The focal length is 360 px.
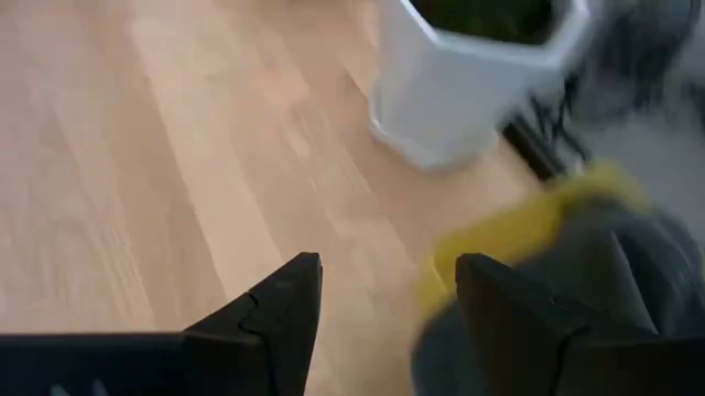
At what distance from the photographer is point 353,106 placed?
0.360m

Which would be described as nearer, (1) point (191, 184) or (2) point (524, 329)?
(2) point (524, 329)

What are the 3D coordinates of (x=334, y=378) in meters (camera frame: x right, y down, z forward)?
(-0.015, 0.121, 0.242)

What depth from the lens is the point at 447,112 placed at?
25.7cm

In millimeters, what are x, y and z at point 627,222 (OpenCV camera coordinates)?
(170, 13, 221)

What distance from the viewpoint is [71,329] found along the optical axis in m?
0.229

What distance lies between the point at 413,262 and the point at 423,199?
2.41 inches

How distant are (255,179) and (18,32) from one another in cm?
27.5

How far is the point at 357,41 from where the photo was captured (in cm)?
40.8

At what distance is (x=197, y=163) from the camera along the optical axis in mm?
301

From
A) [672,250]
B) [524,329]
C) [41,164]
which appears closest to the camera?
[524,329]

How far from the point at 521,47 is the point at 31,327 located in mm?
369

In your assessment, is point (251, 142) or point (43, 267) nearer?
point (43, 267)

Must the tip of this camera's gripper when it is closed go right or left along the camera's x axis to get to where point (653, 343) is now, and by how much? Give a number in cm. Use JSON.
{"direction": "right", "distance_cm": 2.6}

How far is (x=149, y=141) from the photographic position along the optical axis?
0.304m

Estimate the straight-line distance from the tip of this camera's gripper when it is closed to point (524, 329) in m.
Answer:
0.046

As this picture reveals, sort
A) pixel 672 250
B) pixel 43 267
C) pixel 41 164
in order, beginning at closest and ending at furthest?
pixel 672 250, pixel 43 267, pixel 41 164

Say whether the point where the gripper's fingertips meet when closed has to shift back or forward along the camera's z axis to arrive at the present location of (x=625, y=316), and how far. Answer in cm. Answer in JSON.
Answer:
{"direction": "forward", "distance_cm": 8.4}

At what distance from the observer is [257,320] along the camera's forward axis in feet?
0.205

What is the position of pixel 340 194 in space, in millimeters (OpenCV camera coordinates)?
(-13, -6, 310)

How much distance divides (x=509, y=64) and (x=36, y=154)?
14.02 inches

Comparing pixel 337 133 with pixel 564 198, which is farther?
pixel 337 133

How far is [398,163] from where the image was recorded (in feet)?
1.102

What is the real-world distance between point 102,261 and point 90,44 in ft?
0.751

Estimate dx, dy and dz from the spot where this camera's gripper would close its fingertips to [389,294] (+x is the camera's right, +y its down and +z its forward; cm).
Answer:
(1.6, 5.3, 16.7)

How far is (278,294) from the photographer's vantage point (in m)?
0.073

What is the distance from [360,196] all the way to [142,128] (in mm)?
200
